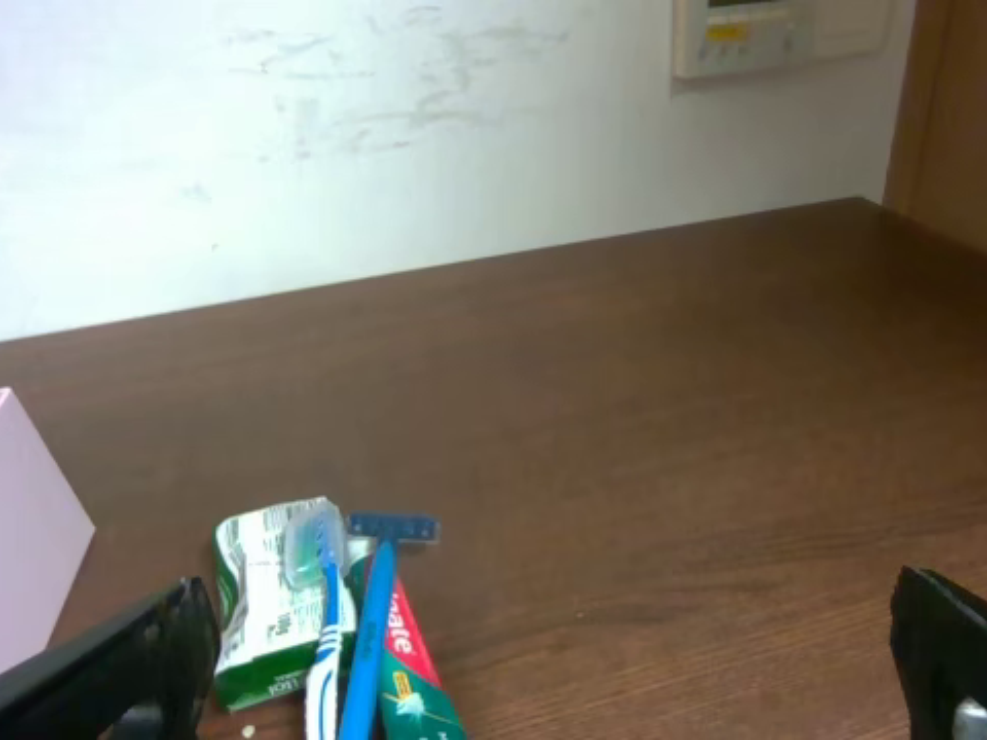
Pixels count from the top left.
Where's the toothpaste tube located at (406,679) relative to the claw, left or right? left
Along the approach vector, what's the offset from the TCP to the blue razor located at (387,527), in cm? 17.5
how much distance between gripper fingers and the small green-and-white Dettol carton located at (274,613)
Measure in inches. 8.3
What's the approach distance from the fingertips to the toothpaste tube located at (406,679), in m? 0.107
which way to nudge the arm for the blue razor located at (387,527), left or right left
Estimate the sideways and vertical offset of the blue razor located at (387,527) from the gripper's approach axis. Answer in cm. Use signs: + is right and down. -6.9, 12.2
